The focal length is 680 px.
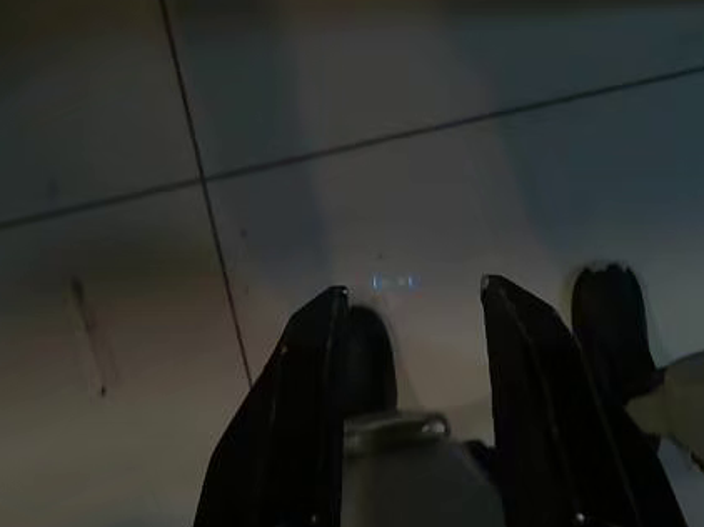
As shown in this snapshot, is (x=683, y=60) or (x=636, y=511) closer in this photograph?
(x=636, y=511)

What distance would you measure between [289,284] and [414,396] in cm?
16.1

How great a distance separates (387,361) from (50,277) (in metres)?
0.327

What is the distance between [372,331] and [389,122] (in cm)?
20.2

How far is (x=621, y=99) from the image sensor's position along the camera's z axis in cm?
66.6

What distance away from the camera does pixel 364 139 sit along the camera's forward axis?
65.0 cm

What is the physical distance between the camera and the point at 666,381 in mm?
516

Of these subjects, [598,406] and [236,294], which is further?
[236,294]

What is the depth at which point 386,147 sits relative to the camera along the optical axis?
2.137ft

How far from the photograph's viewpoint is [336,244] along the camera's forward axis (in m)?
0.650

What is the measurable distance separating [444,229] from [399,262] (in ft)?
0.181

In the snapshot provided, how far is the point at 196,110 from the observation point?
2.102ft

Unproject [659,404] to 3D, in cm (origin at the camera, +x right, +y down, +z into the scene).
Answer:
(23.4, 10.7, 52.2)

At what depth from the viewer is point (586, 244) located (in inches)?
26.30

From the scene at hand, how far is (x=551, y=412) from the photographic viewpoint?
0.079 m

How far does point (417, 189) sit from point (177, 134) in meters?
0.236

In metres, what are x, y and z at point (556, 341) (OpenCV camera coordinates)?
(0.026, 0.010, 0.089)

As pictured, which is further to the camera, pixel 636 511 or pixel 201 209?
pixel 201 209

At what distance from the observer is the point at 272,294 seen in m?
0.648

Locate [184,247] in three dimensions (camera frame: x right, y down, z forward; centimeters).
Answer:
(-15.9, -1.6, 64.4)

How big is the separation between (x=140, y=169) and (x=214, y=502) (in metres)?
0.604
